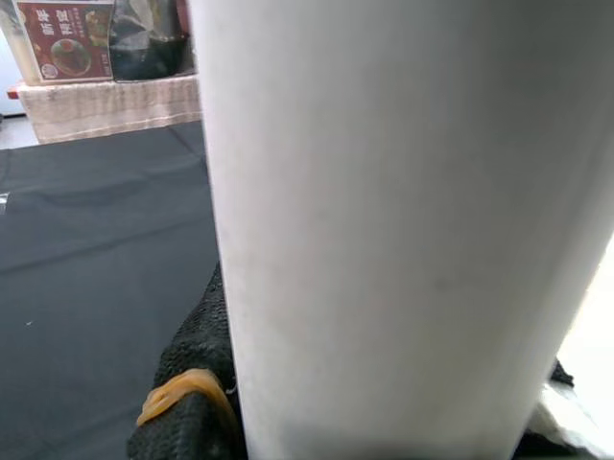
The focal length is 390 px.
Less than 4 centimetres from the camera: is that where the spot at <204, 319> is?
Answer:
nope
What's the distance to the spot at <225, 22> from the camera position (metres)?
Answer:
0.046 metres
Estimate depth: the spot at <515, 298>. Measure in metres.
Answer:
0.053 metres
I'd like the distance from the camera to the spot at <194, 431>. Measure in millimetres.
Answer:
61 millimetres
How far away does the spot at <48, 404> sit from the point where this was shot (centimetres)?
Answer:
22.0 centimetres
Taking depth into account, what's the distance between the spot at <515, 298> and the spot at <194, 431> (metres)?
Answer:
0.052 metres
